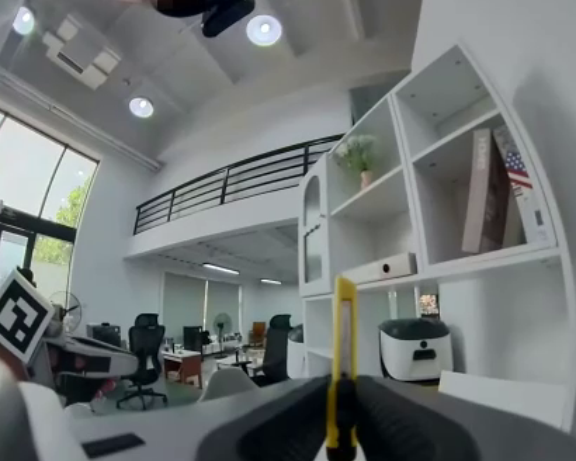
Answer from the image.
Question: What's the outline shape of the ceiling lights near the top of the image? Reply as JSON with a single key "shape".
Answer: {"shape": "round"}

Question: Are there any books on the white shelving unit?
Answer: Yes, there are some books standing on the right side of the shelves.

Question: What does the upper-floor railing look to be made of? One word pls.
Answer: Metal

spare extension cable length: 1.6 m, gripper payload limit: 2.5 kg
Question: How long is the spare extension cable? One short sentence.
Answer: The spare extension cable is 1.6 m long.

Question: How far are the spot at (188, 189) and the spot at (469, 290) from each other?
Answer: ~16 feet

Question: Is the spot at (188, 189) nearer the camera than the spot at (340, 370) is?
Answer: no

